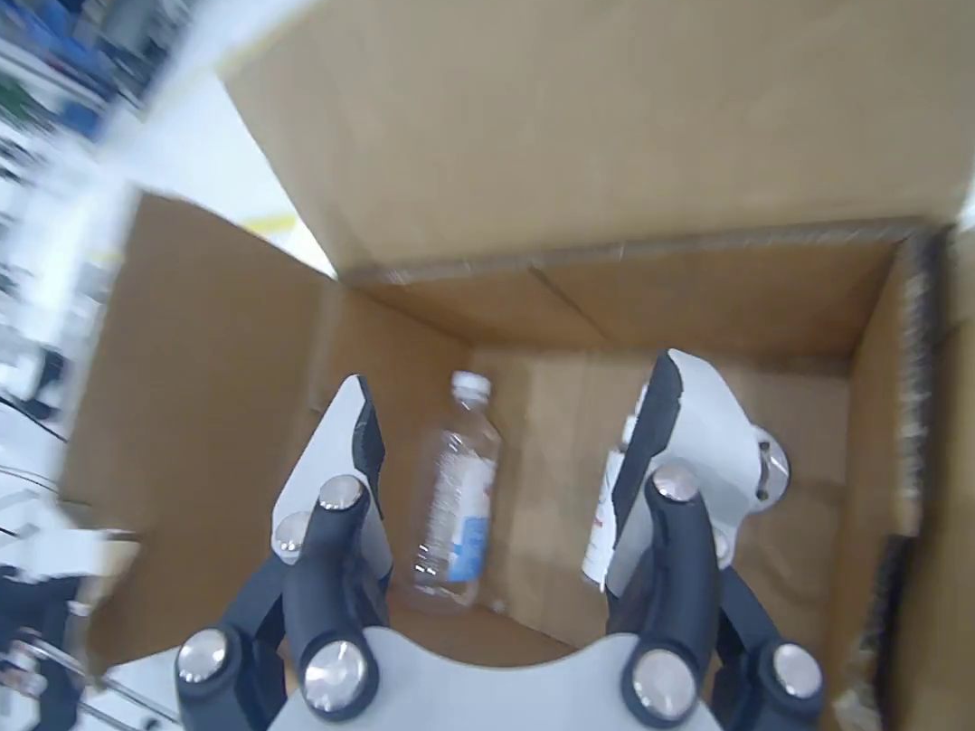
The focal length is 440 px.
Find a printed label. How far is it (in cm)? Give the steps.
Location: (476, 473)
Opposite edges: (465, 581), (477, 458)
Apparent span = sqrt((477 - 465)^2 + (581 - 458)^2) = 124 px
True span ≈ 9.1 cm
Distance = focal length * true span / apparent span = 440 * 9.1 / 124 = 32.3 cm
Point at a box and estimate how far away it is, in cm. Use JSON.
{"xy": [556, 155], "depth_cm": 16.3}
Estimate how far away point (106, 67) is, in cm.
345.9
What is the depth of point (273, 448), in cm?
25.6
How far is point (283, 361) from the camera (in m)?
0.257
